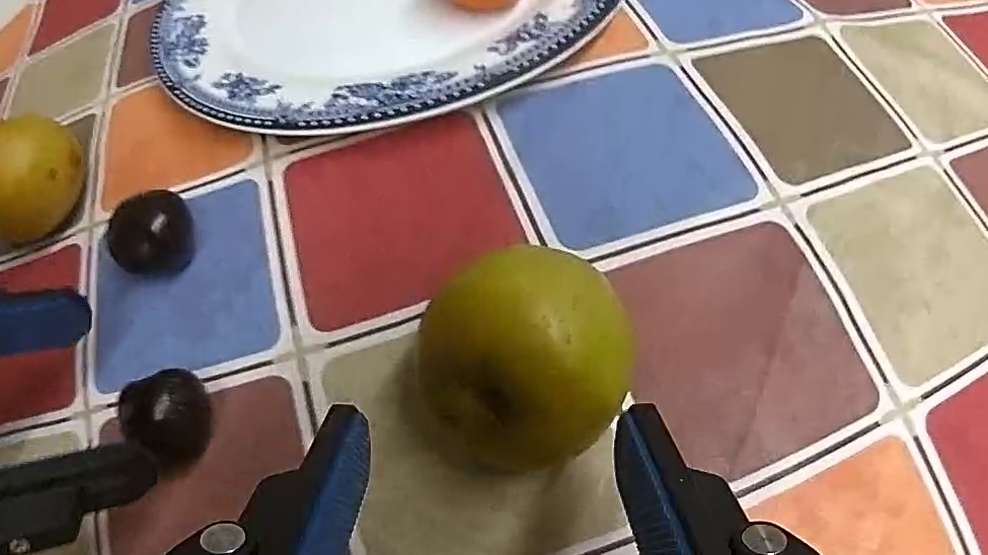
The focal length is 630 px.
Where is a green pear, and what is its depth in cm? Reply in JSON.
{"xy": [526, 355], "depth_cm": 11.9}
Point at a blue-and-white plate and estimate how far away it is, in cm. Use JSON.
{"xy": [281, 82], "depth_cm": 21.9}
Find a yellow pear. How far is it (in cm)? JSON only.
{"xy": [24, 175], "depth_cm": 17.4}
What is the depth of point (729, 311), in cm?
16.7
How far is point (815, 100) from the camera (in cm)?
20.6
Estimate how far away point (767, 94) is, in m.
0.209
